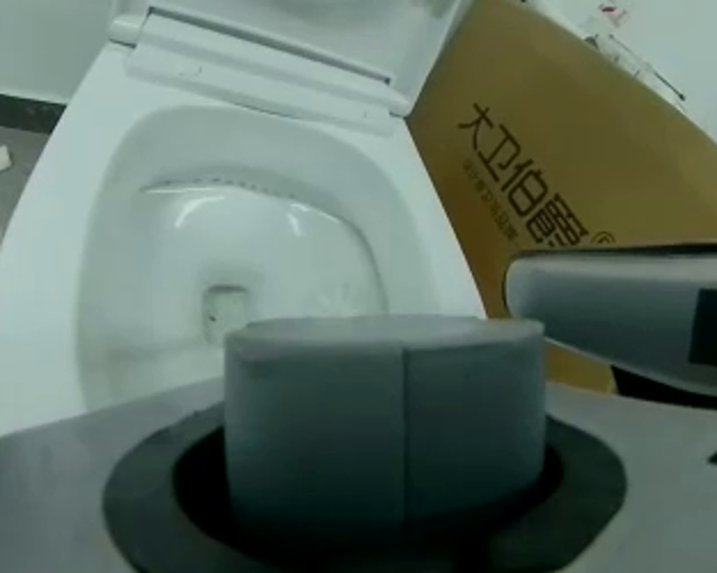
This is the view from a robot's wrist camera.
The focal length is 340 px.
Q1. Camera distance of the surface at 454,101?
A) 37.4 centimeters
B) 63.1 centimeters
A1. B)

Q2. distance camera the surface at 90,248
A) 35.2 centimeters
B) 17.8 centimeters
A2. B)

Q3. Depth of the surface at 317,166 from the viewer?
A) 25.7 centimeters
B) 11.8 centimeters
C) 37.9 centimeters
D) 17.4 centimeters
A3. C)

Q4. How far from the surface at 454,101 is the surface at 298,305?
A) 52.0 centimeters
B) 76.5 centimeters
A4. A)

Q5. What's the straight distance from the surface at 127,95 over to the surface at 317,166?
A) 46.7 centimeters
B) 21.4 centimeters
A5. B)

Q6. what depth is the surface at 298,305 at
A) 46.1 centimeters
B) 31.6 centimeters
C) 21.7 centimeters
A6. A)

